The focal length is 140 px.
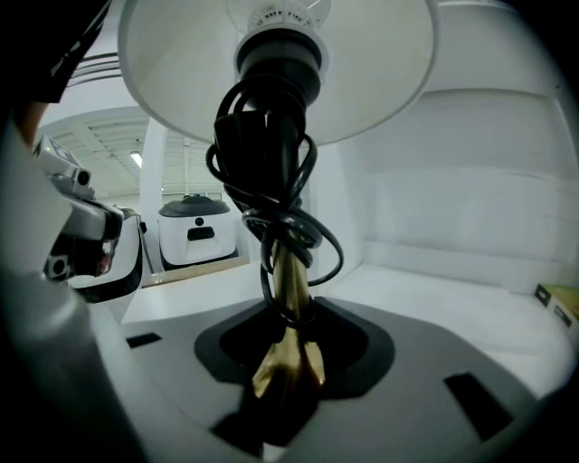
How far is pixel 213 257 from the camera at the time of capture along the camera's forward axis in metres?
0.801

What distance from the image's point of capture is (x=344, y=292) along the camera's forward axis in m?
0.257

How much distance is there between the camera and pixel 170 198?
2784mm

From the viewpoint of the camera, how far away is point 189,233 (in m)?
0.708

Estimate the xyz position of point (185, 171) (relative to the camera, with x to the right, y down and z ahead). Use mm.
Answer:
(-2704, -1489, 2822)

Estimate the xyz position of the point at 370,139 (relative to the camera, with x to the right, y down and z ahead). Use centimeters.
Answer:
(23.0, -26.1, 32.1)

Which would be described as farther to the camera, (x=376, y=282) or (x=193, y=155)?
(x=193, y=155)

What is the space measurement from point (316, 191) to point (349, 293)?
0.695 ft

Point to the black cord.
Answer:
[237, 173]

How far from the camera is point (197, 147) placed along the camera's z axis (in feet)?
8.029

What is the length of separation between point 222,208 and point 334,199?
33.04 inches

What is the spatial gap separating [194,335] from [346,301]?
0.873ft

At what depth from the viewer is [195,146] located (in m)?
2.399

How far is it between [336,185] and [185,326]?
0.380 meters

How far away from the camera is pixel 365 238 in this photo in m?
0.363

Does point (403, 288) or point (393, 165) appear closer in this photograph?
point (403, 288)

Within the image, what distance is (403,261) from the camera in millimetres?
290

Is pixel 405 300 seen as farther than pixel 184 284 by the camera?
No
